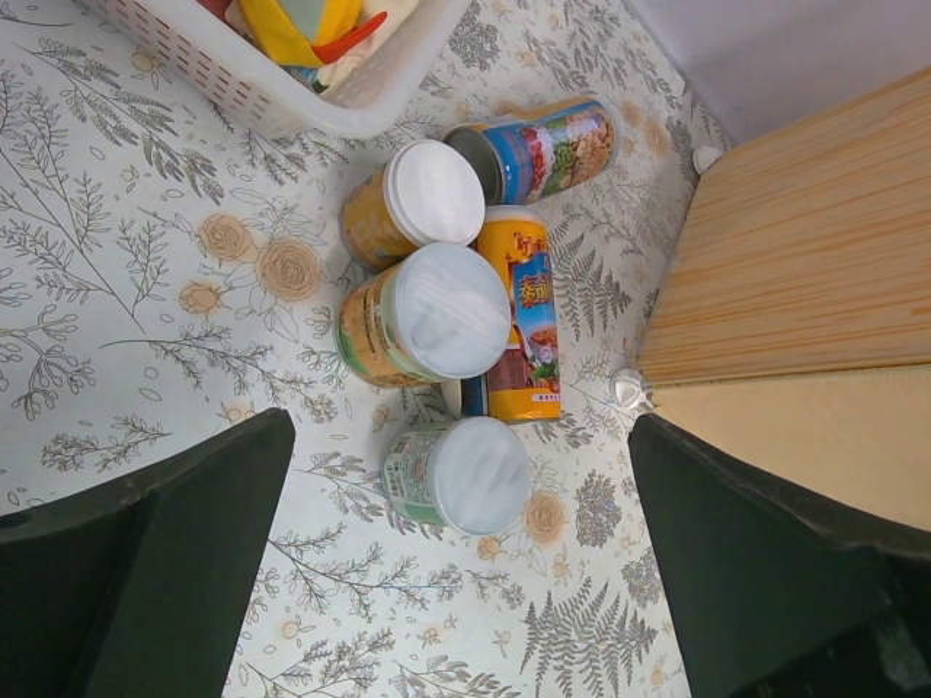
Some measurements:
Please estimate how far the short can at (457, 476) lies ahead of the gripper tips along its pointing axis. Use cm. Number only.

6.9

